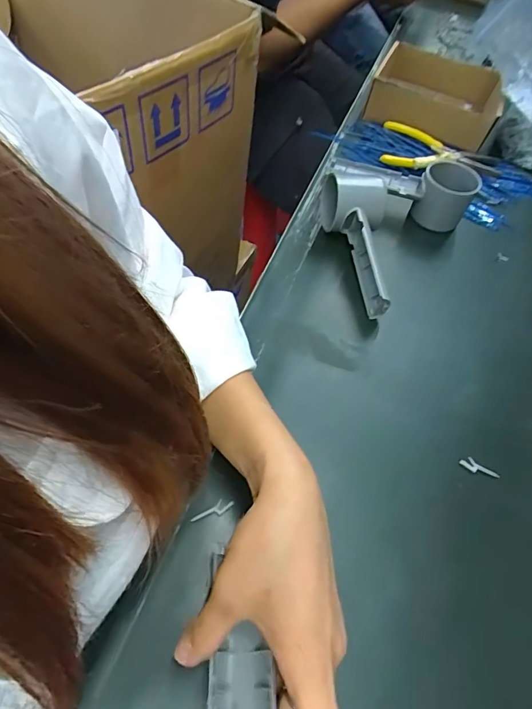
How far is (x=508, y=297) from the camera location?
43.8 centimetres

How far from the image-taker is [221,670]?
0.772 feet

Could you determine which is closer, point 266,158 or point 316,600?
point 316,600

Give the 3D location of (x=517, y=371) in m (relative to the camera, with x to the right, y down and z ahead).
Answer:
(0.223, 0.015, 0.391)

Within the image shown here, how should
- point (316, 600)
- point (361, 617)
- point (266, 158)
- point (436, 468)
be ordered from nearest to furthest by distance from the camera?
1. point (316, 600)
2. point (361, 617)
3. point (436, 468)
4. point (266, 158)

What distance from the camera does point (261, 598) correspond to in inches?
8.02

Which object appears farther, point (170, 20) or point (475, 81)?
point (475, 81)

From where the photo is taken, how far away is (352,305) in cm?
41.4

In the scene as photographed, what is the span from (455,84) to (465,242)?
323mm

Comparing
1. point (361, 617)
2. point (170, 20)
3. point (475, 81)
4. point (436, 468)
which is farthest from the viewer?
point (475, 81)

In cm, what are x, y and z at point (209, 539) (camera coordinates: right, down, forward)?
(-3.7, 12.0, 28.6)

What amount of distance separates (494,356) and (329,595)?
0.935 ft

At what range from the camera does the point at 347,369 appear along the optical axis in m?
0.373

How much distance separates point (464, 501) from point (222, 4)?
549mm

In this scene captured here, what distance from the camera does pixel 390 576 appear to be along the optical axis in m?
0.302

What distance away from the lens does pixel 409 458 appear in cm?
33.9

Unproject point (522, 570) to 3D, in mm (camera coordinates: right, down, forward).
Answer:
(173, 146, 297)

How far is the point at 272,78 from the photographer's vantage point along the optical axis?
94.5 cm

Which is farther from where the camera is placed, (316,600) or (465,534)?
(465,534)

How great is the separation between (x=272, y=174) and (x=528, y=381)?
0.840 m

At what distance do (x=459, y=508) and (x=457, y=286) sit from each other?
0.746ft

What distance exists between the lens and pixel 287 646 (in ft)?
0.639

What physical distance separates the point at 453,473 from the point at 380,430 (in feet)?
0.199
